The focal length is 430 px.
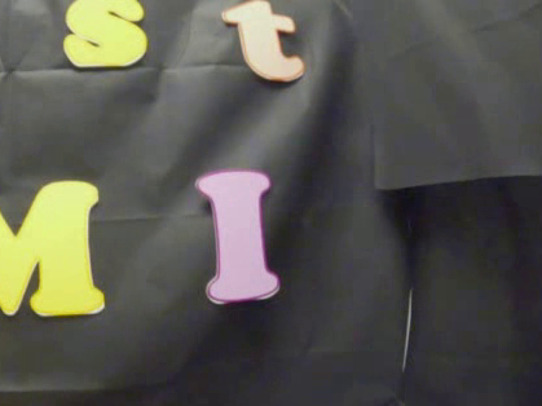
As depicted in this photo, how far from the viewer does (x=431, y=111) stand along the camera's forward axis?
0.963 m

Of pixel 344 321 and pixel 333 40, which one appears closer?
pixel 344 321

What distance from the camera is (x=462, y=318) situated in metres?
0.863

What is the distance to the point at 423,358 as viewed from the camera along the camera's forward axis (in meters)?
0.942

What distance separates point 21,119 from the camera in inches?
30.25

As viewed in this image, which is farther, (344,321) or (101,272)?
(344,321)

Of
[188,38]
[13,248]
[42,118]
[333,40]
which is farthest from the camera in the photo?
[333,40]

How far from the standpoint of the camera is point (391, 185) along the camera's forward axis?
1050 mm

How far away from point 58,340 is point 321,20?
4.100 feet

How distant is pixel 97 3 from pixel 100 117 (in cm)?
40.1

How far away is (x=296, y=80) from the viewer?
43.32 inches

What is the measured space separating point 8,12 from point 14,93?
29.2cm

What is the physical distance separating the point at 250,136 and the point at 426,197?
0.468 m

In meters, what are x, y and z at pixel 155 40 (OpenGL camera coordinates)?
(-0.246, 0.469, -0.955)

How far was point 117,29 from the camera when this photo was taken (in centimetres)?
92.4

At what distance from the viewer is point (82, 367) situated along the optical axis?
0.710 m

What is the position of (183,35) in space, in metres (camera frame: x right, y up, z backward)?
(-0.183, 0.494, -0.991)

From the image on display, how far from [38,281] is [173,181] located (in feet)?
1.231

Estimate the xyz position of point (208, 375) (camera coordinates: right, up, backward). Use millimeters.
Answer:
(-113, -414, -817)

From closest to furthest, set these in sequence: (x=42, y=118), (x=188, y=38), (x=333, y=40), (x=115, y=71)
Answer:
(x=42, y=118)
(x=115, y=71)
(x=188, y=38)
(x=333, y=40)

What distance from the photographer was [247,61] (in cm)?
104.9

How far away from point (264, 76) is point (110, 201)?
547 millimetres

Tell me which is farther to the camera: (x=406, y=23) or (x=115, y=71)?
(x=406, y=23)
